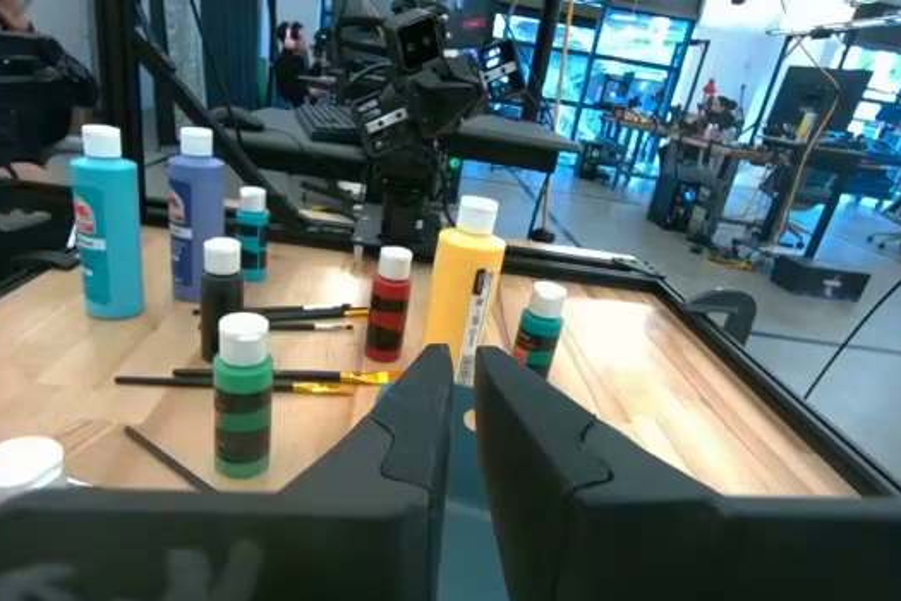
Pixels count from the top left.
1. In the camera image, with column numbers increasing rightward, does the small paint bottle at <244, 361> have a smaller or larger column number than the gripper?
smaller
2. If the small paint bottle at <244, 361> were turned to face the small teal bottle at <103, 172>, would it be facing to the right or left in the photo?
left
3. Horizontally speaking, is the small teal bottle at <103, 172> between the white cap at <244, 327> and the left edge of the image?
yes
